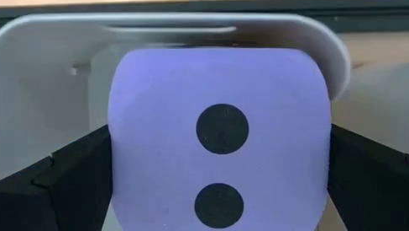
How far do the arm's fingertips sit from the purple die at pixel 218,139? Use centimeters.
2.2 cm.

